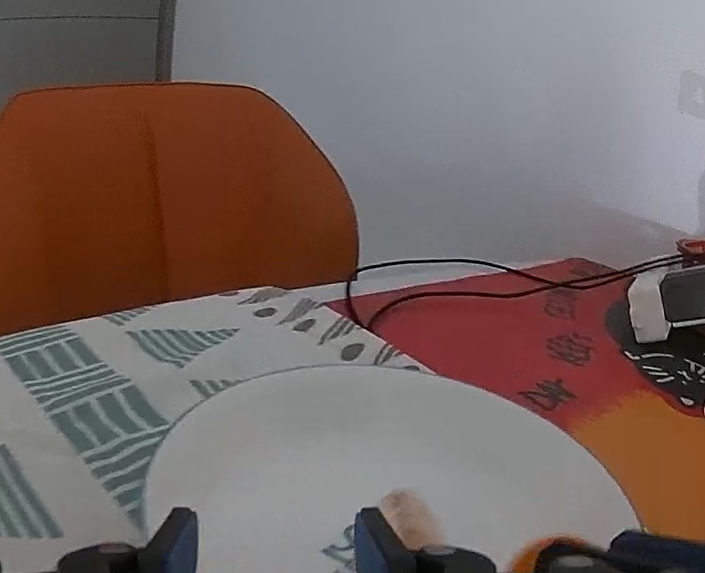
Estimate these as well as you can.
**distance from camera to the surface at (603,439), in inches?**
about 14.7 in

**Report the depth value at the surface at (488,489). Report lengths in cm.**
about 28.0 cm

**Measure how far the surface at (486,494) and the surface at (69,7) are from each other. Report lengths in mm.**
about 1540 mm

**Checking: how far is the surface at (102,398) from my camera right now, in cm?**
about 31.8 cm

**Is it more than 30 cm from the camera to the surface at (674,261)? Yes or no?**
yes

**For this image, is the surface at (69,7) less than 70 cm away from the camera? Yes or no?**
no

